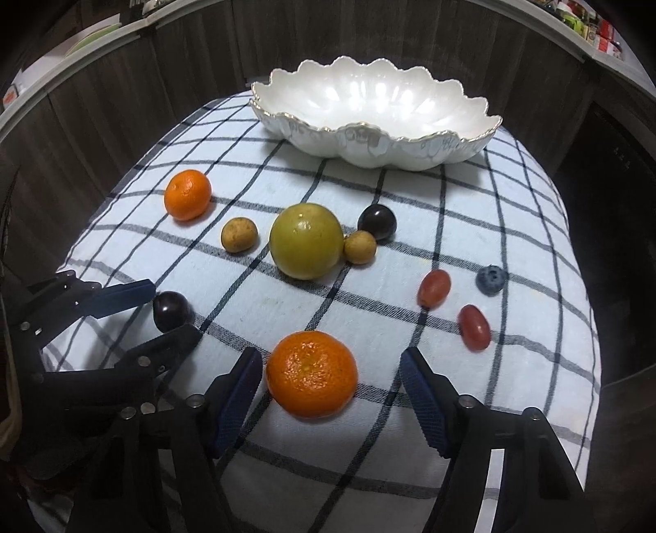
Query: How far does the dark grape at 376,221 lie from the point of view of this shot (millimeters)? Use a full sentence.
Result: The z-distance from the camera to the dark grape at 376,221 is 168 millimeters.
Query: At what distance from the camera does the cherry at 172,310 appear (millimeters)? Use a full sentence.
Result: The range from the camera to the cherry at 172,310 is 134 millimeters.
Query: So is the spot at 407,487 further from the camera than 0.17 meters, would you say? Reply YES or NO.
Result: NO
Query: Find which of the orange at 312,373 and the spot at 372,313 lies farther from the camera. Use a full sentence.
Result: Given the orange at 312,373 and the spot at 372,313, the farther one from the lens is the spot at 372,313.
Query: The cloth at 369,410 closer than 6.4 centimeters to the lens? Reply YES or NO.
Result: NO
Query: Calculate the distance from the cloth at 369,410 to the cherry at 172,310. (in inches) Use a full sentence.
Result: The distance separating the cloth at 369,410 and the cherry at 172,310 is roughly 5.1 inches.
